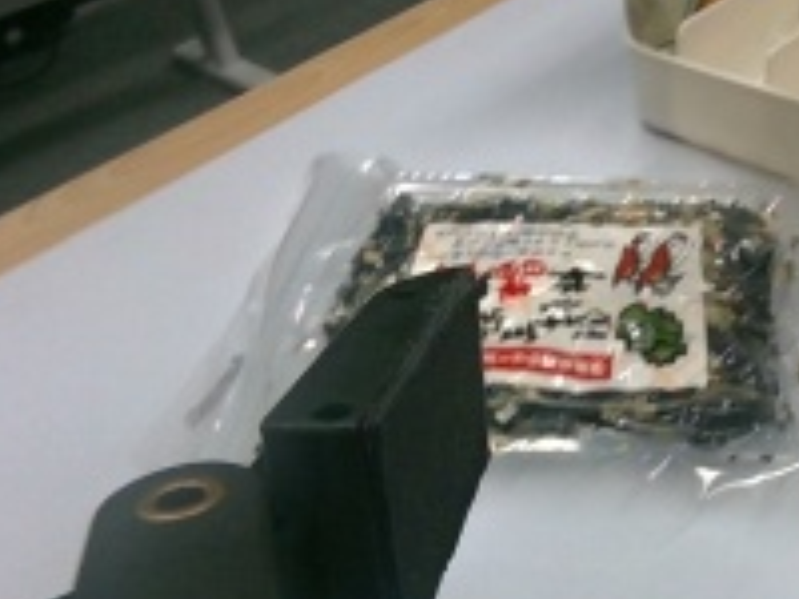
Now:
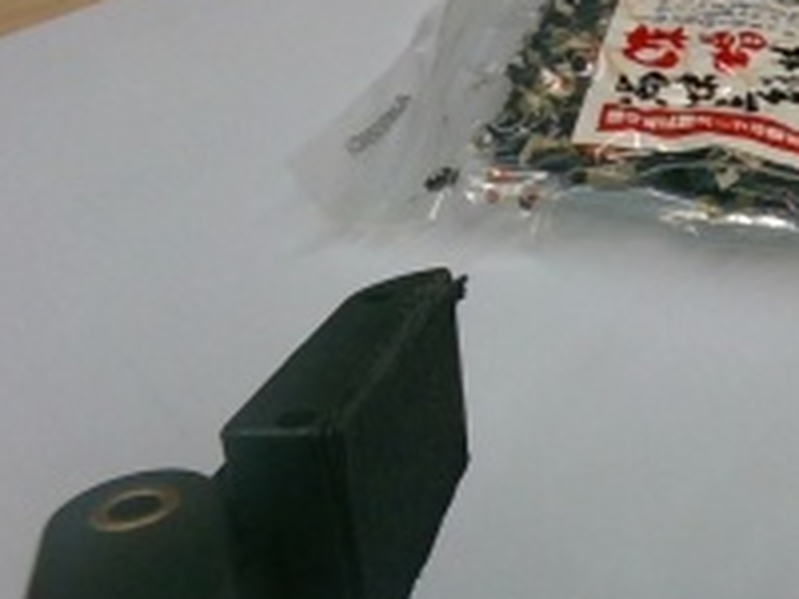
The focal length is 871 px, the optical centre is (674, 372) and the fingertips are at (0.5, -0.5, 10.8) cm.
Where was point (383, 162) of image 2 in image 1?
[218, 432]
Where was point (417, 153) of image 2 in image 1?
[247, 419]
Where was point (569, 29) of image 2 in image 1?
[377, 278]
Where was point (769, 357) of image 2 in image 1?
[549, 567]
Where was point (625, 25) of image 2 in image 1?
[425, 267]
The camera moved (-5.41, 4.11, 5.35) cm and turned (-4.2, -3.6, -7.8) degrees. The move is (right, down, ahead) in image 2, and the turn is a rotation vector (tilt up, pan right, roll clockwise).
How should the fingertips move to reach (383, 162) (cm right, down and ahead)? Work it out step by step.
Match in image 1: (218, 432)
Lens distortion: small
With the camera's turn undone = (218, 432) rotated by (4.2, 3.6, 7.8) degrees = (286, 311)
Shift in y = 311 - 162 = 149 px
Pixels from centre = 311 - 372 = -61 px
Depth = (focal length * move down - pixels from centre * move ahead) / shift = (871 * 4.11 - (-61) * 5.35) / 149 = (3579.81 - (-326.35)) / 149 = 3906.16 / 149 = 26.2 cm
Right of the camera = (x - centre x) * depth / focal length = (383 - 674) * 26.2 / 871 = -8.8 cm
Down from the camera = (y - centre y) * depth / focal length = (162 - 372) * 26.2 / 871 = -6.3 cm
Offset = (right, down, depth) - fingertips = (-8.8, -6.3, 26.2) - (0.5, -0.5, 10.8) = (-9.3, -5.8, 15.4) cm
Would closing now pinch that exact spot? no
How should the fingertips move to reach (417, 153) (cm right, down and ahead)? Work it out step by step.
Match in image 1: (247, 419)
Lens distortion: small
With the camera's turn undone = (247, 419) rotated by (4.2, 3.6, 7.8) degrees = (314, 302)
Shift in y = 302 - 153 = 149 px
Pixels from centre = 302 - 372 = -70 px
Depth = (focal length * move down - pixels from centre * move ahead) / shift = (871 * 4.11 - (-70) * 5.35) / 149 = (3579.81 - (-374.5)) / 149 = 3954.31 / 149 = 26.5 cm
Right of the camera = (x - centre x) * depth / focal length = (417 - 674) * 26.5 / 871 = -7.8 cm
Down from the camera = (y - centre y) * depth / focal length = (153 - 372) * 26.5 / 871 = -6.7 cm
Offset = (right, down, depth) - fingertips = (-7.8, -6.7, 26.5) - (0.5, -0.5, 10.8) = (-8.3, -6.2, 15.7) cm
Would closing now pinch that exact spot? no
